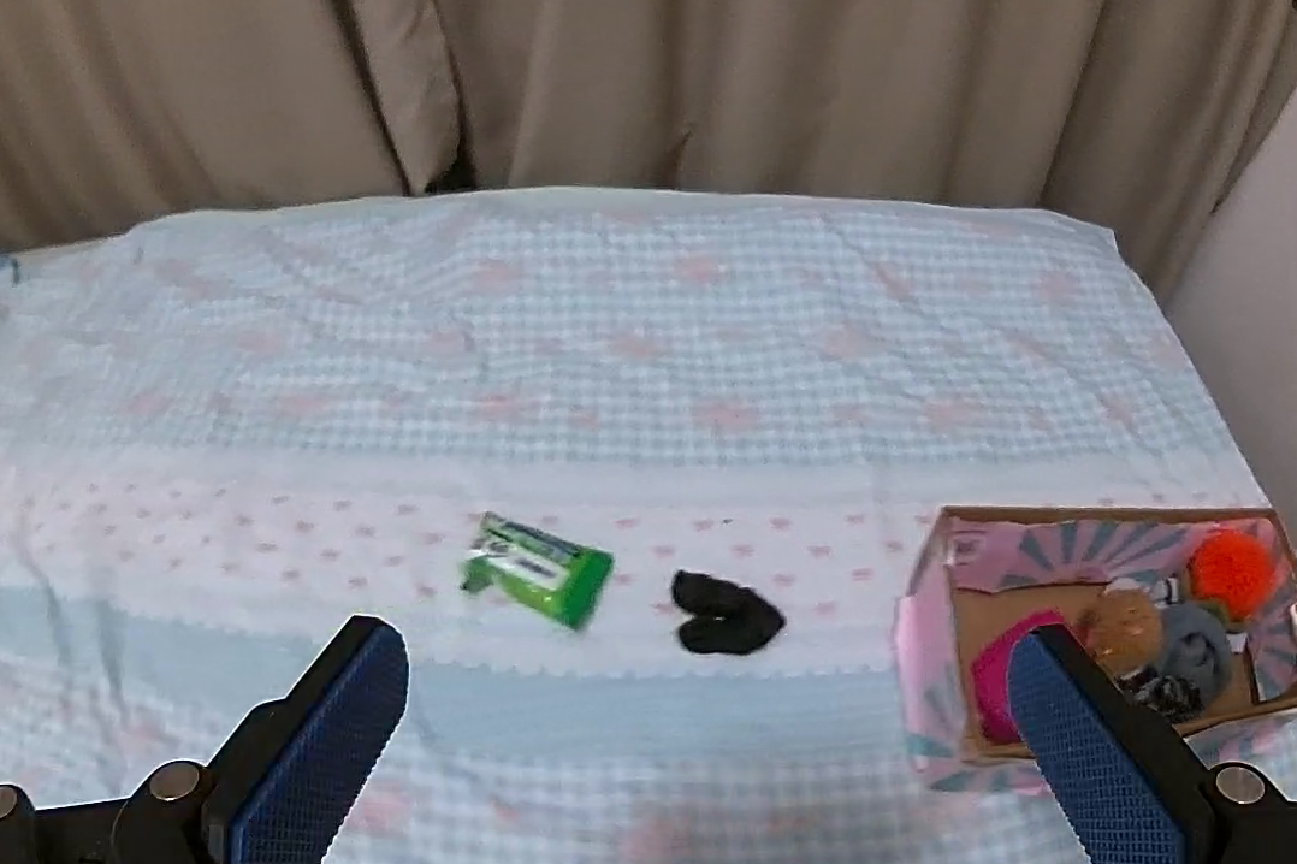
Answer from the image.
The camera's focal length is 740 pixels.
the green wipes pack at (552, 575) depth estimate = 0.515 meters.
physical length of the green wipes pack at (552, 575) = 0.100 meters.
